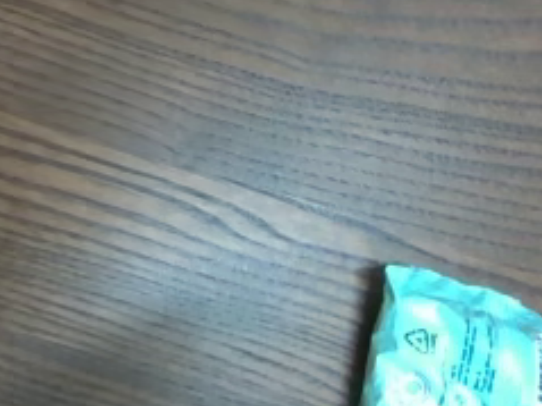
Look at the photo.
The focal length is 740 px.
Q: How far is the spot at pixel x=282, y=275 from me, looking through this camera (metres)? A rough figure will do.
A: 0.27
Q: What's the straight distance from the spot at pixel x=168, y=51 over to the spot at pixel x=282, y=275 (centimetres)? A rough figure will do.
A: 9
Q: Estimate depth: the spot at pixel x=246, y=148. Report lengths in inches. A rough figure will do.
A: 11
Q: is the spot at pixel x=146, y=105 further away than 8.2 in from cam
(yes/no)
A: yes
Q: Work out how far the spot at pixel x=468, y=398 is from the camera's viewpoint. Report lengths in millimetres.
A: 258
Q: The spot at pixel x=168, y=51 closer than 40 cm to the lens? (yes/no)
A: yes
